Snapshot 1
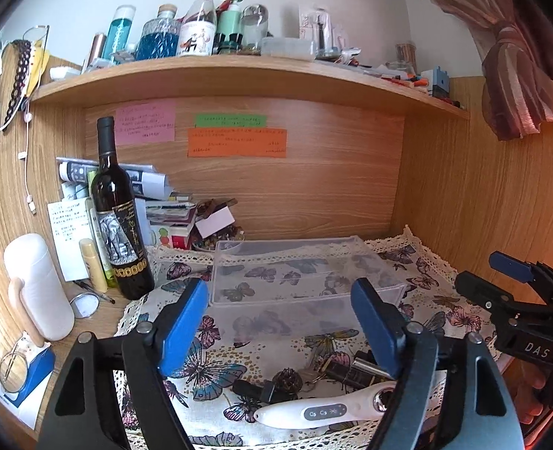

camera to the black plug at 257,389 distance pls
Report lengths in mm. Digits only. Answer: 192
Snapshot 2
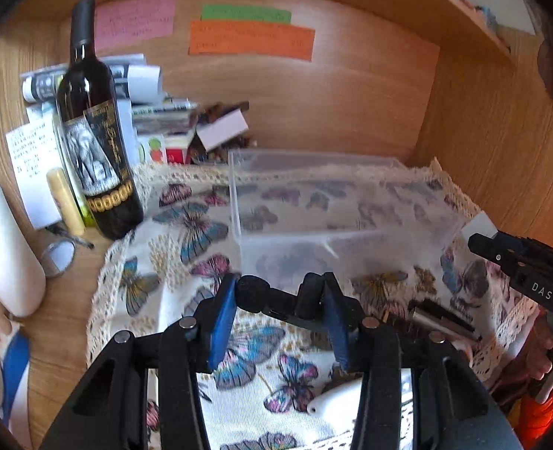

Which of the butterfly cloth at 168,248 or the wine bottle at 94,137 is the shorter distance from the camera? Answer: wine bottle
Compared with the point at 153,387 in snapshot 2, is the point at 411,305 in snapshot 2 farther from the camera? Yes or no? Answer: Yes
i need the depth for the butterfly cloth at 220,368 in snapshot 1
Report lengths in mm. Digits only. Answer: 225
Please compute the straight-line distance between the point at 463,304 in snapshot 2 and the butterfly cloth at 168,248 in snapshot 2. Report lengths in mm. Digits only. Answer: 359
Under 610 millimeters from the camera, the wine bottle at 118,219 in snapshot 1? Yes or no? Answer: Yes
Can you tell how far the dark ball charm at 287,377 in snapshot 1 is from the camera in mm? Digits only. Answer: 197
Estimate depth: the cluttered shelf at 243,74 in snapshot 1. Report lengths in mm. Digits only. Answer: 246
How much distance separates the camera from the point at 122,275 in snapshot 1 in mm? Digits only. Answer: 295
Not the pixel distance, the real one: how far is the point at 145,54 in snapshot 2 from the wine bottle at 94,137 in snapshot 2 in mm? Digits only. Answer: 212
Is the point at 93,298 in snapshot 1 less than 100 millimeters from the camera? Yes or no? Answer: No
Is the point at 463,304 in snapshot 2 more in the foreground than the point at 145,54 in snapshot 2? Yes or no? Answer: Yes
